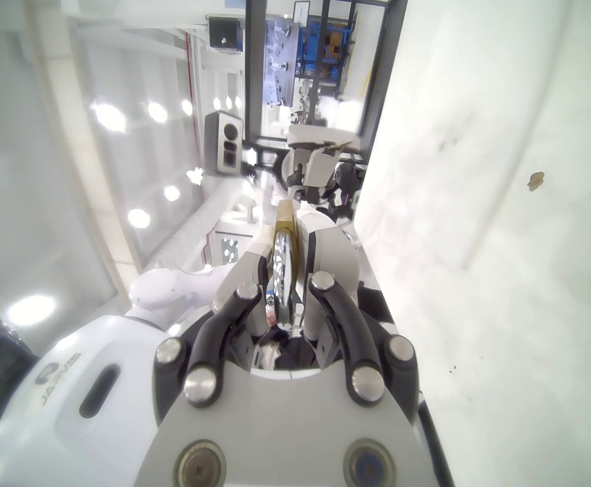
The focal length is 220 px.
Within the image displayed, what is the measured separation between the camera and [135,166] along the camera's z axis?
141.53 inches

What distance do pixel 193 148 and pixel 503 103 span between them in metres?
5.708

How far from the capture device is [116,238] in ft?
10.871

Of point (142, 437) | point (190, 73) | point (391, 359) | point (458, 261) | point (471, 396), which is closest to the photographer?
point (391, 359)

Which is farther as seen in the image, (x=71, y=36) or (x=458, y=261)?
(x=71, y=36)

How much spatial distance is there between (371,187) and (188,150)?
17.322 ft

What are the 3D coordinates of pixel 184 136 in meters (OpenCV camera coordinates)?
(-2.212, -2.093, 4.675)

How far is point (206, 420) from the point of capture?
52 millimetres

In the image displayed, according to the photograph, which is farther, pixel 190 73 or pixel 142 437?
pixel 190 73

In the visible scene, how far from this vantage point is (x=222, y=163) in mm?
236

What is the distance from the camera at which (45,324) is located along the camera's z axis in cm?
265.4

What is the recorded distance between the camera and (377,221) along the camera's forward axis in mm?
457

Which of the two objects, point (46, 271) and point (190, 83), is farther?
point (190, 83)

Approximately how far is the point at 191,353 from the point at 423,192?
327 mm

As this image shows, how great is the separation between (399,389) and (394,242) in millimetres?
344

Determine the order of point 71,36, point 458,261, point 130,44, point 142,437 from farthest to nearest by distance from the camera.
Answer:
point 130,44 → point 71,36 → point 142,437 → point 458,261

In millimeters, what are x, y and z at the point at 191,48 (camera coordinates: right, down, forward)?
(-1926, -3732, 4264)

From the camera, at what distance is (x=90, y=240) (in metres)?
3.229

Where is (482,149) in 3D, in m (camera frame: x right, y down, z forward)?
(0.186, -0.081, 0.199)

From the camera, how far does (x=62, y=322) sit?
288.6 cm

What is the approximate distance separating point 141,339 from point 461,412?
1.395 feet

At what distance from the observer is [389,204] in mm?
406

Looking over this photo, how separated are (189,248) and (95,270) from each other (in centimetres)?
169.8
